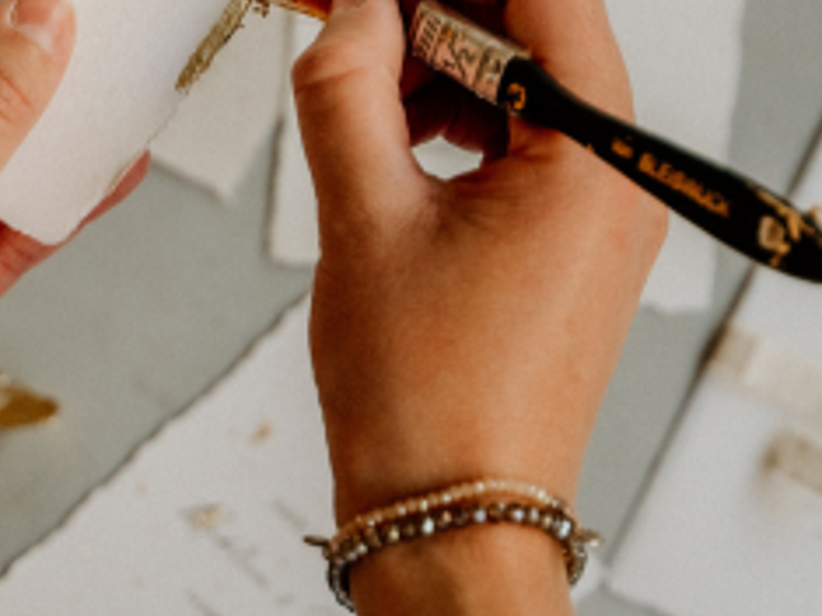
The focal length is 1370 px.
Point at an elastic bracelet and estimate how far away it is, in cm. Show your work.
Position in the image: (456, 516)
Edges: (309, 540), (575, 512)
Apparent size = sqrt((575 - 309)^2 + (540 - 512)^2) = 267 px
Physical size ≈ 5.2 cm
Distance from the camera = focal length * physical size / apparent size = 1370 * 5.2 / 267 = 26.7 cm
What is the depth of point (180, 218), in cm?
41.2
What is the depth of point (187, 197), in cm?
41.1
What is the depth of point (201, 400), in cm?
40.7
